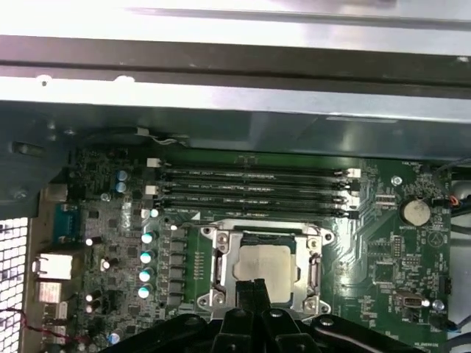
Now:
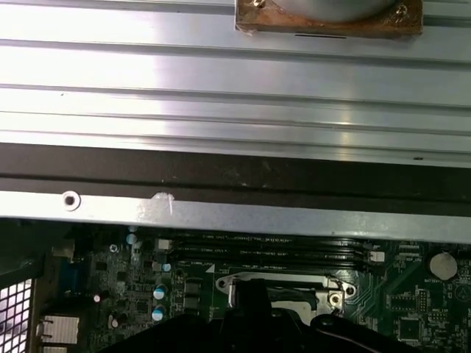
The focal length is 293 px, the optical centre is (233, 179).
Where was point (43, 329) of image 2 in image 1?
[39, 265]
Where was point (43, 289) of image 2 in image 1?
[39, 230]
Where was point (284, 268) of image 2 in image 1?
[266, 215]
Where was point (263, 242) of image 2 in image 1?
[245, 191]
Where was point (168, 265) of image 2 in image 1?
[156, 211]
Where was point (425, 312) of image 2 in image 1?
[399, 256]
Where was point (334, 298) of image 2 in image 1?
[312, 243]
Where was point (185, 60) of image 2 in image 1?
[172, 21]
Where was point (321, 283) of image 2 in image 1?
[300, 229]
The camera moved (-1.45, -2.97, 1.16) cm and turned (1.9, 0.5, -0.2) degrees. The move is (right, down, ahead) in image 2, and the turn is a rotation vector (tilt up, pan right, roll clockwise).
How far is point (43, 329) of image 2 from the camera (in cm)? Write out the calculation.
In image 1: (39, 265)
Lens distortion: small
With the camera's turn undone = (39, 265) rotated by (-1.9, -0.5, 0.2) degrees = (33, 276)
Parallax in y = 276 - 329 = -53 px
Pixels from centre = 276 - 179 = 97 px
Depth = (focal length * move down - pixels from centre * move ahead) / parallax = (293 * (-2.97) - 97 * 1.16) / (-53) = (-870.21 - 112.52) / (-53) = -982.73 / (-53) = 18.5 cm
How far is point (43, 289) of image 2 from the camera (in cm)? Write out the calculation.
In image 1: (39, 230)
Lens distortion: small
With the camera's turn undone = (39, 230) rotated by (-1.9, -0.5, 0.2) degrees = (34, 240)
Parallax in y = 240 - 289 = -49 px
Pixels from centre = 240 - 179 = 61 px
Depth = (focal length * move down - pixels from centre * move ahead) / parallax = (293 * (-2.97) - 61 * 1.16) / (-49) = (-870.21 - 70.76) / (-49) = -940.97 / (-49) = 19.2 cm
